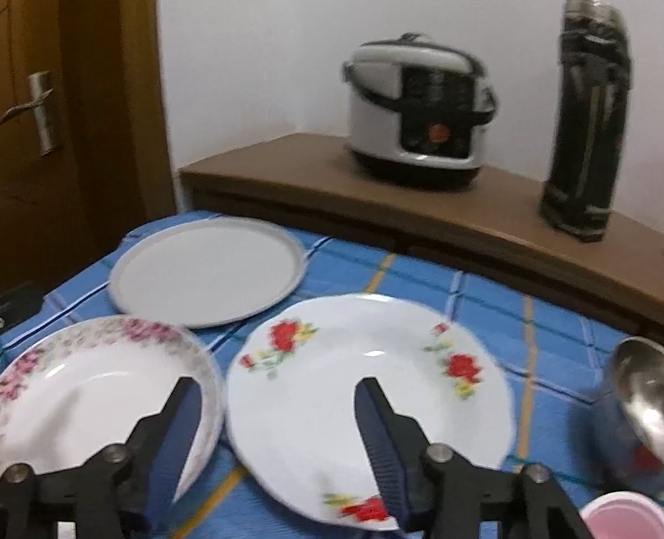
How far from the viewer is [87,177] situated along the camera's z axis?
51.5 cm

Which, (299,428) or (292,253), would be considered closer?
(299,428)

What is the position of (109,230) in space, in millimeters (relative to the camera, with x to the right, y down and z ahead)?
(-412, -82, 559)

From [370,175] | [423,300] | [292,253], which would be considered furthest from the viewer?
[370,175]

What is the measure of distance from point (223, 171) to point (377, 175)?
0.761ft

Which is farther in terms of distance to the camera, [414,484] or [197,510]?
[197,510]

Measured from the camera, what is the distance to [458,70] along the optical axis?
0.375 metres

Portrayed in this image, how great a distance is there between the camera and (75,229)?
548 millimetres

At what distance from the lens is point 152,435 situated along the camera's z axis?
0.075m

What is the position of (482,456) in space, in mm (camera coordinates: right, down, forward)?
(89, 102, 164)

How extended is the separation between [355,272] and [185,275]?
17.4 cm

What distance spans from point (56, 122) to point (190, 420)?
0.648 metres

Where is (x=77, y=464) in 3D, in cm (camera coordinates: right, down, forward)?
(-15.0, 11.8, 14.5)

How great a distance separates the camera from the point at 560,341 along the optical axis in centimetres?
28.0

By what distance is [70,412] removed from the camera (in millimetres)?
175

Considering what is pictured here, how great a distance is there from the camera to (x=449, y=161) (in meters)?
0.434

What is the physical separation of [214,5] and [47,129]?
371 mm

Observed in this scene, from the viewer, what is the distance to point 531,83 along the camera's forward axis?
563 millimetres

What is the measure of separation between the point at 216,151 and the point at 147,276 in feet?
1.160

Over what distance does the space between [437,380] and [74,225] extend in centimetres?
67.3

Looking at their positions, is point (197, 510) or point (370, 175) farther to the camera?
point (370, 175)

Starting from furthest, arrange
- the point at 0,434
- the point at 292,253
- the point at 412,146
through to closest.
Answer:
the point at 412,146 > the point at 292,253 > the point at 0,434

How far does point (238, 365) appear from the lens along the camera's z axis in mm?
203
